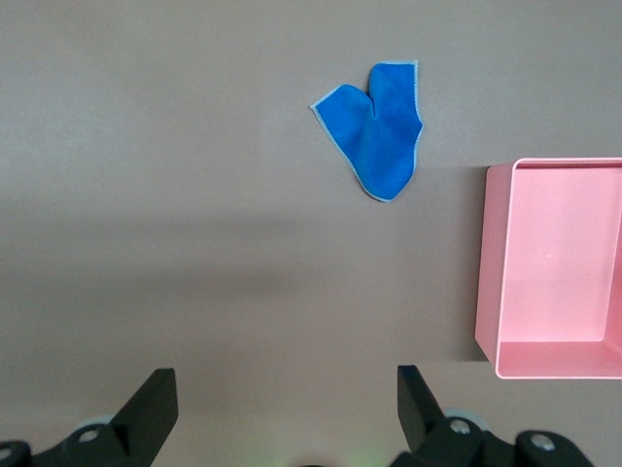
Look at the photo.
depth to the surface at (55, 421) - 70 cm
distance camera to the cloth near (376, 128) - 59 cm
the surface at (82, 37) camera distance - 58 cm
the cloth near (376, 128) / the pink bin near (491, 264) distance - 27 cm
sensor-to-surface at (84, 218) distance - 63 cm
